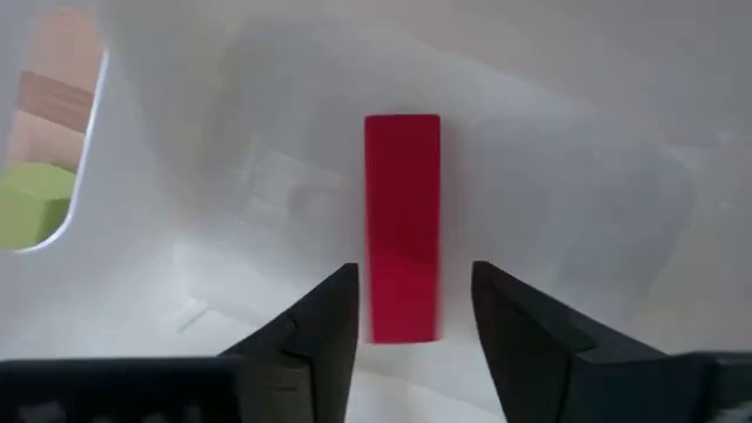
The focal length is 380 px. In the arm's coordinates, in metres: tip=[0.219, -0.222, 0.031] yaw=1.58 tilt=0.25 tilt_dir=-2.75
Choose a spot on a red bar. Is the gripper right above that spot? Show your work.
Red bar: pixel (401, 223)
Going straight down, the gripper lands at: (420, 258)
Gap right in the image ≈ -0.007 m
Gap up in the image ≈ 0.012 m
Image right, in the arm's axes = (cos(yaw), sin(yaw)) = (cos(1.58), sin(1.58)) = (-0.009, 1.000)
Image up, in the arm's axes = (-sin(yaw), cos(yaw)) = (-1.000, -0.009)
Move = gap right * image right + gap up * image up = -0.007 * (-0.009, 1.000) + 0.012 * (-1.000, -0.009) = (-0.012, -0.007) m
New position = tip + move = (0.219, -0.222) + (-0.012, -0.007) = (0.207, -0.229) m
Length of the move = sqrt((-0.012)^2 + (-0.007)^2) = 0.014 m
Lined up (within 0.02 m)? 0.014 < 0.02, so yes
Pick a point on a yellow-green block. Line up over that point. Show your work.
Yellow-green block: pixel (33, 202)
Going straight down, the gripper lands at: (420, 258)
Gap right in the image ≈ -0.132 m
Gap up in the image ≈ 0.018 m
Image right, in the arm's axes = (cos(yaw), sin(yaw)) = (cos(1.58), sin(1.58)) = (-0.009, 1.000)
Image up, in the arm's axes = (-sin(yaw), cos(yaw)) = (-1.000, -0.009)
Move = gap right * image right + gap up * image up = -0.132 * (-0.009, 1.000) + 0.018 * (-1.000, -0.009) = (-0.017, -0.132) m
New position = tip + move = (0.219, -0.222) + (-0.017, -0.132) = (0.202, -0.354) m
Length of the move = sqrt((-0.017)^2 + (-0.132)^2) = 0.133 m
Lined up before moving (within 0.02 m)? 0.133 >= 0.02, so no
